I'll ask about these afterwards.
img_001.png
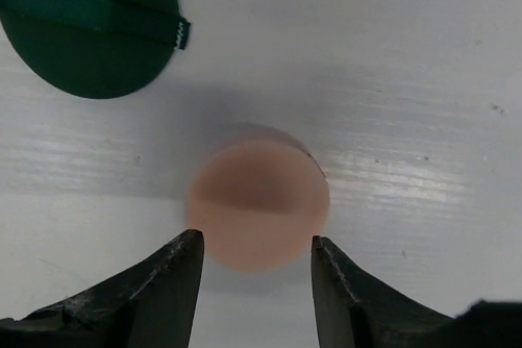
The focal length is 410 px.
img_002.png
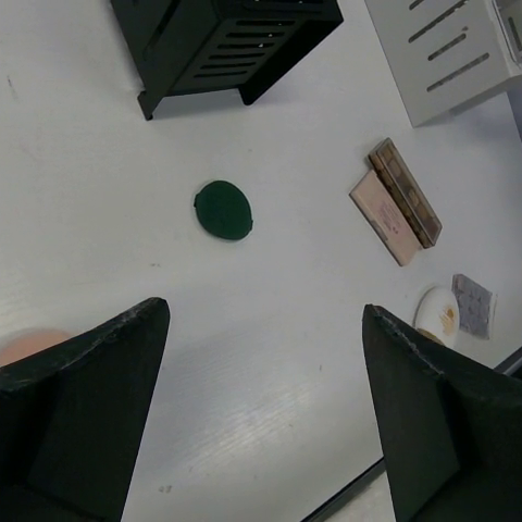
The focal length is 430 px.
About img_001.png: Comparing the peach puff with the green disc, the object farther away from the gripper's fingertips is the green disc.
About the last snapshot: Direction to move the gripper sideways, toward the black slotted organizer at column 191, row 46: left.
